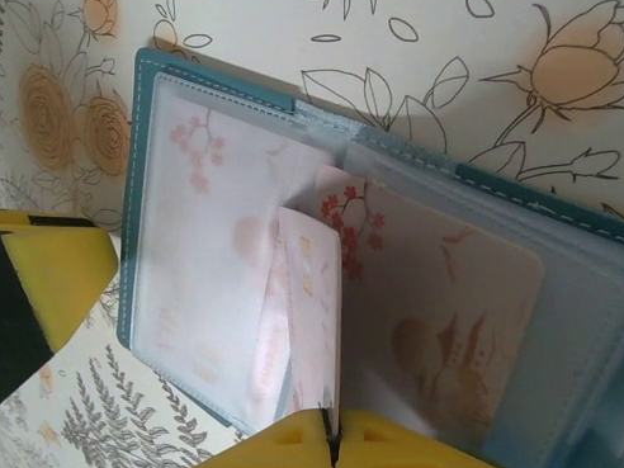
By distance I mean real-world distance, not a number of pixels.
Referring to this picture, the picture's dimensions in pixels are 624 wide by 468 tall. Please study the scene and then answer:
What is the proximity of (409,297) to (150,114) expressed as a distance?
94mm

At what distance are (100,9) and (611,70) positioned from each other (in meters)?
0.145

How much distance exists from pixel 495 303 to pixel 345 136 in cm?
4.8

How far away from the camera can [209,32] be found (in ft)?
0.431

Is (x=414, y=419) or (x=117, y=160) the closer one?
(x=414, y=419)

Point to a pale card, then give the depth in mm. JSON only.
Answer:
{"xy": [310, 312], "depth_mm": 103}

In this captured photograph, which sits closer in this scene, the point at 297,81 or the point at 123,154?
the point at 297,81

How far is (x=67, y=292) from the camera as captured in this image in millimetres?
141

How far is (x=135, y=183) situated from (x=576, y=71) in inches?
5.02

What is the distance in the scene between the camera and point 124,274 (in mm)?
174

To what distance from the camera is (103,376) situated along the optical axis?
214 millimetres

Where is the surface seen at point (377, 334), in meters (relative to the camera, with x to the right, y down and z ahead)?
(0.015, 0.023, 0.112)

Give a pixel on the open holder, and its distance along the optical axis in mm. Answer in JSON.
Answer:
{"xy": [171, 81], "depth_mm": 141}

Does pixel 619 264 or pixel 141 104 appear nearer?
pixel 619 264

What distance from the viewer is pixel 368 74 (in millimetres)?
107

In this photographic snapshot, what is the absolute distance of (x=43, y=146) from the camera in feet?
0.650

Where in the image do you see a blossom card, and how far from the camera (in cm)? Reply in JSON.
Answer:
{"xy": [209, 236], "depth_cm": 14.2}

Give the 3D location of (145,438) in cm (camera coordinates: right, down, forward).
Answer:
(-6.9, 8.5, 20.4)

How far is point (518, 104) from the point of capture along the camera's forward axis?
9.0 centimetres

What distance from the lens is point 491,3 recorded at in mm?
89

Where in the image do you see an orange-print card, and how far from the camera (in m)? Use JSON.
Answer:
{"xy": [455, 312], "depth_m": 0.101}
